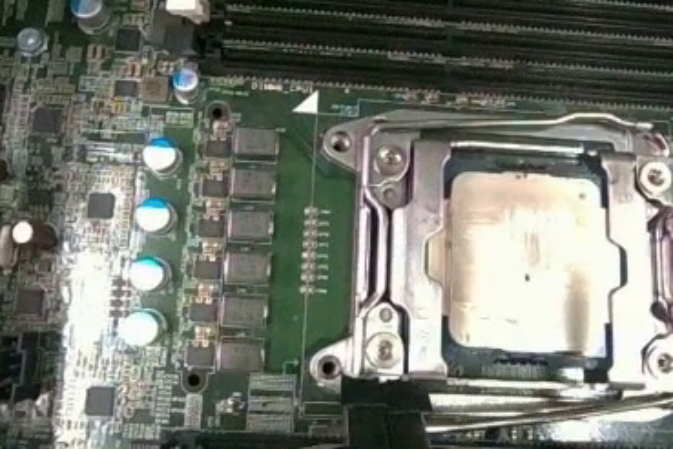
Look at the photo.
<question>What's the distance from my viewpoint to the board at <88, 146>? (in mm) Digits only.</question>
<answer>185</answer>
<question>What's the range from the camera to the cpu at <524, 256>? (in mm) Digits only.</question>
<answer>179</answer>
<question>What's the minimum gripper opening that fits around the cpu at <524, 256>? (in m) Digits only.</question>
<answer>0.045</answer>
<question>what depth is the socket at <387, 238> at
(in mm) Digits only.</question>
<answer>182</answer>
